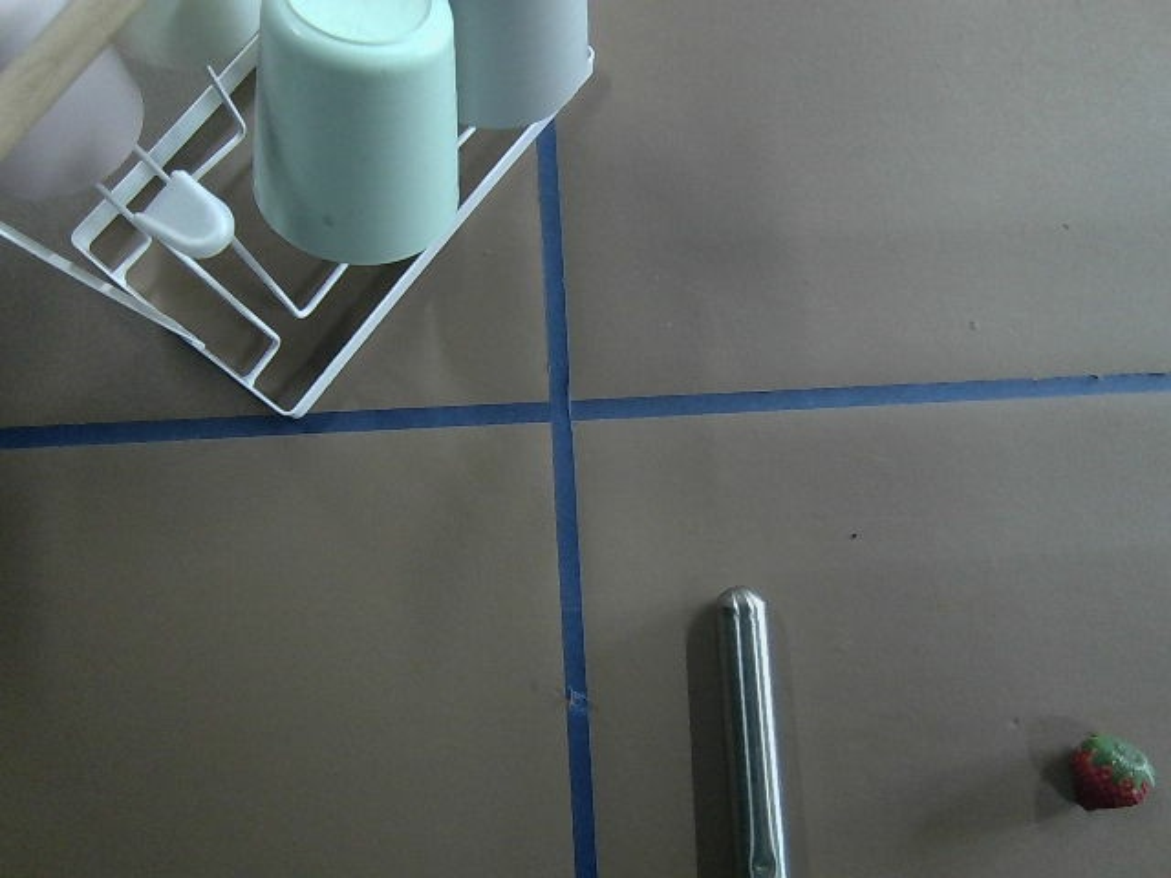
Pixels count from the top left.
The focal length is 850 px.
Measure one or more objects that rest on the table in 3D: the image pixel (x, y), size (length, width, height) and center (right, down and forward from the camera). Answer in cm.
- red strawberry: [1109, 772], [3.0, 2.8, 3.0], [23.6, 15.0, 38.5] cm

